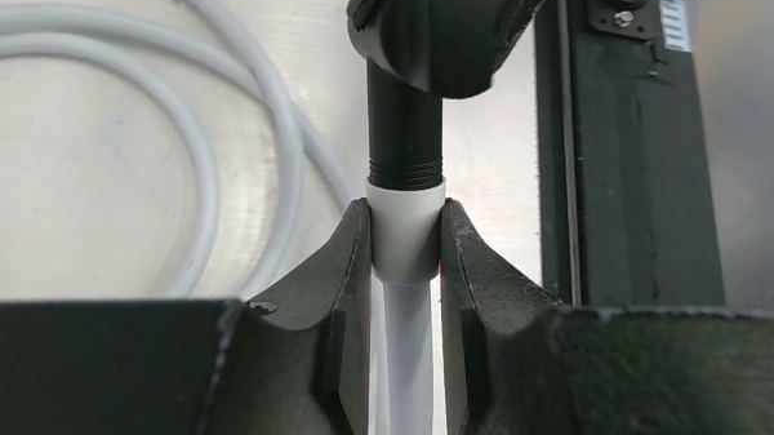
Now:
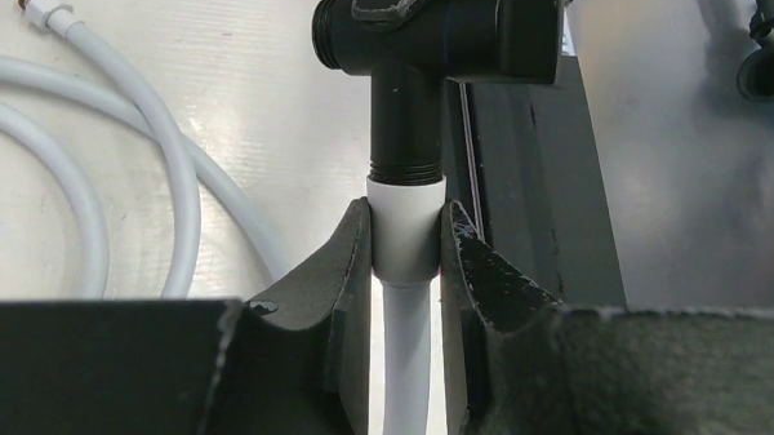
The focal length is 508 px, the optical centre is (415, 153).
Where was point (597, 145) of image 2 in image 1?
[708, 147]
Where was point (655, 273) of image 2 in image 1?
[764, 291]
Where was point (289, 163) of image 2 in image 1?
hidden
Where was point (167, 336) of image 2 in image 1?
on the gripper
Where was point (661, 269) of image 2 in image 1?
[770, 287]
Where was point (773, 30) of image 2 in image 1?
out of view
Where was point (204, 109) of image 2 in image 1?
[313, 79]
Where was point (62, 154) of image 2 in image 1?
[187, 111]
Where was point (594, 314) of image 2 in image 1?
on the gripper
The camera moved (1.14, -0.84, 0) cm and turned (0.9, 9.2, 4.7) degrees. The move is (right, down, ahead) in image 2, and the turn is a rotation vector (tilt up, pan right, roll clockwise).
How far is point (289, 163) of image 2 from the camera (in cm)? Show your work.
Same point in image 1: hidden, so can't triangulate
Depth by eye: about 36.4 cm
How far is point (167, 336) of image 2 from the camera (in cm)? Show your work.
Same point in image 1: it moves with the camera, so can't triangulate
Depth by eye: about 3.3 cm
